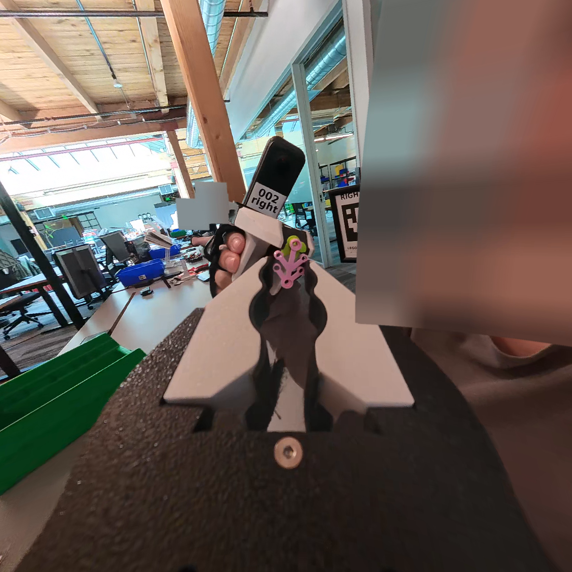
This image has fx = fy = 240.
Next: depth of the spot at (242, 85) minus depth of the spot at (357, 15). (in m) No need to be exact. Just the number. 2.3
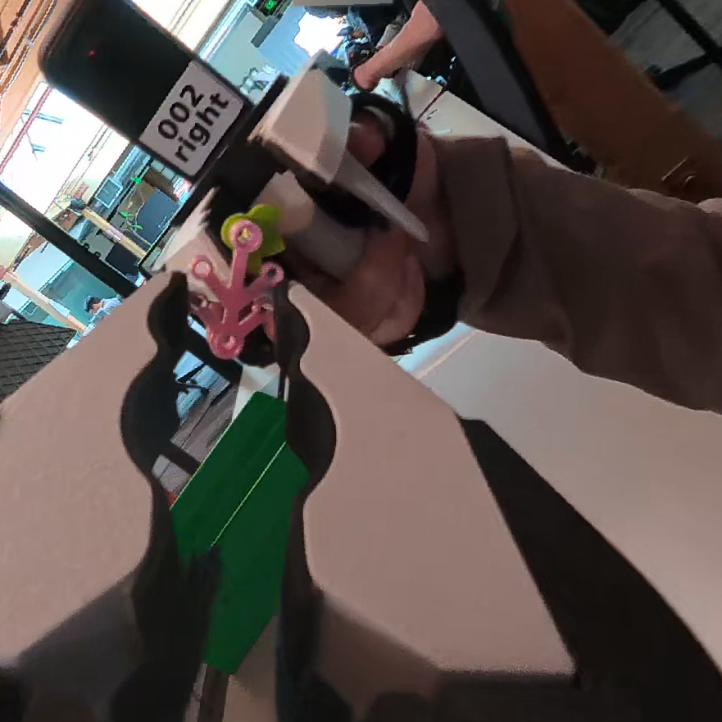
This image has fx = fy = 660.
Next: depth of the spot at (367, 272) minus depth of the spot at (95, 548). (in m) No need to be exact. Just the number. 0.2
